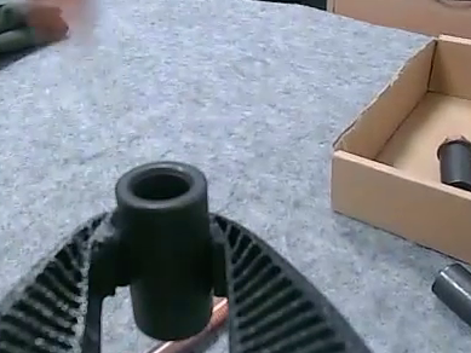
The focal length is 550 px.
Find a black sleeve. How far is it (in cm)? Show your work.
Position in the image: (162, 250)
Edge pixels: (156, 162), (171, 340)
Apparent size = √((171 - 156)² + (340 - 162)²) = 179 px
Physical size ≈ 4.2 cm
Distance = focal length · physical size / apparent size = 550 · 4.2 / 179 = 12.9 cm
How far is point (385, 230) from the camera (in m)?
0.29
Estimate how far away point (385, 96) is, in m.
0.32
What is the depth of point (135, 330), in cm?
25.6
